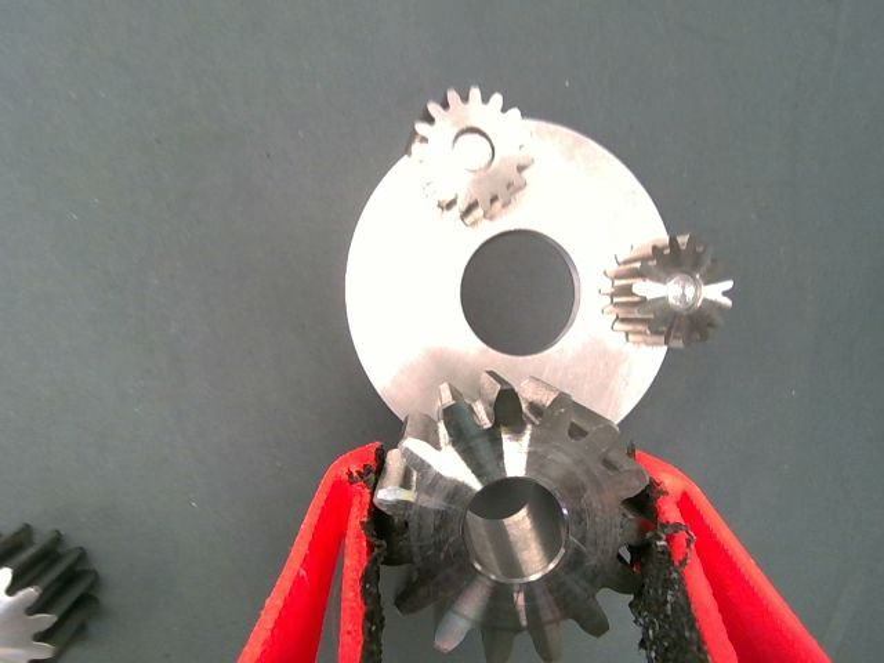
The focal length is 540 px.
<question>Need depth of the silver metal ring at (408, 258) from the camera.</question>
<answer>Roughly 21.3 cm</answer>
